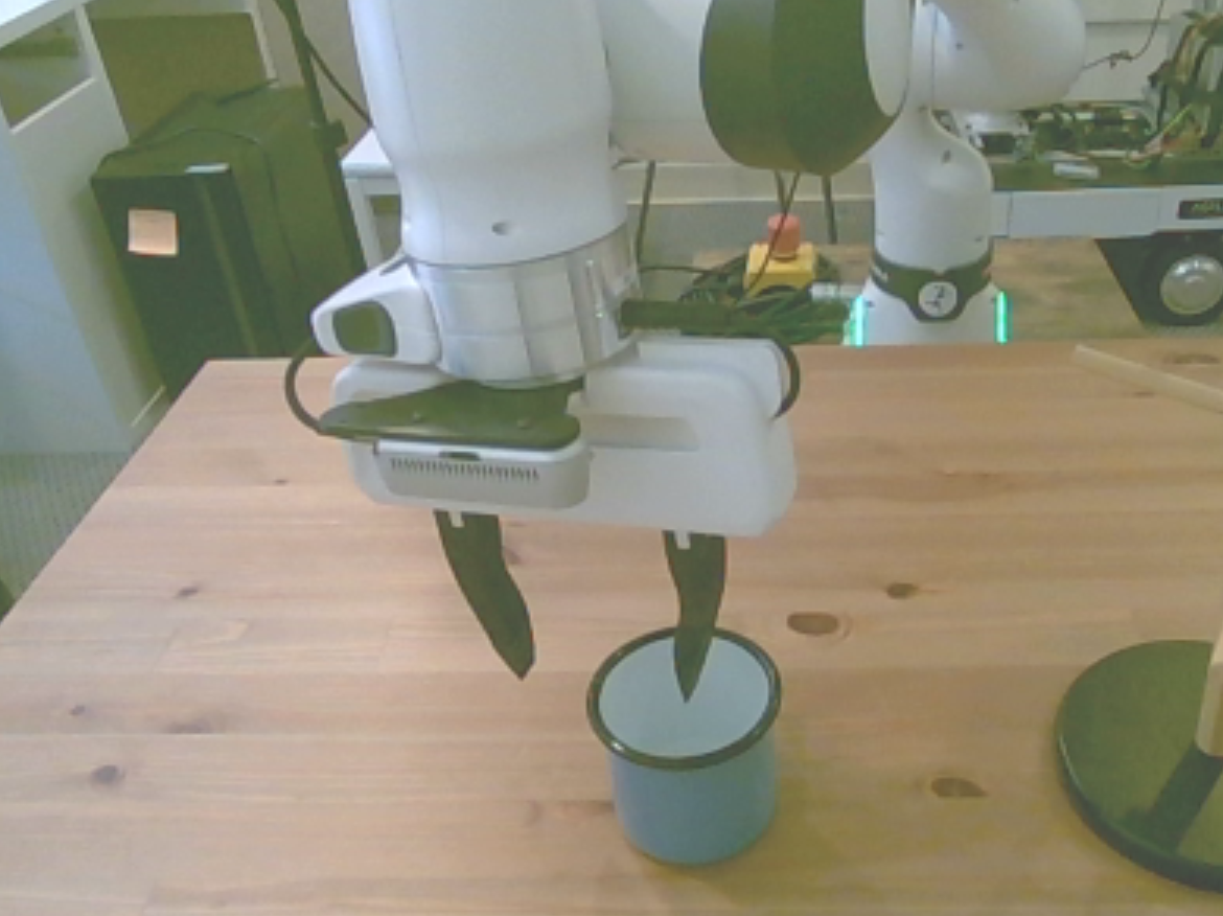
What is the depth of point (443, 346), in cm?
46.1
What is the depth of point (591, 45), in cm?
42.8
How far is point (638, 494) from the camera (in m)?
0.497
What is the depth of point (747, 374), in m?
0.469
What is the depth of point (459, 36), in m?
0.397
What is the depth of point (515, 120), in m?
0.413
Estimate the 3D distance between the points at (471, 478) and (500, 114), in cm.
17.1
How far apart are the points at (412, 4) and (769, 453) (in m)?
0.206
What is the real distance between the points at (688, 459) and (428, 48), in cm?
17.8
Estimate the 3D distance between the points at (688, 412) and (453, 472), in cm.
11.9
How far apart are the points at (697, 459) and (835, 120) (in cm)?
14.0
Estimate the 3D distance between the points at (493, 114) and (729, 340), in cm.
12.0
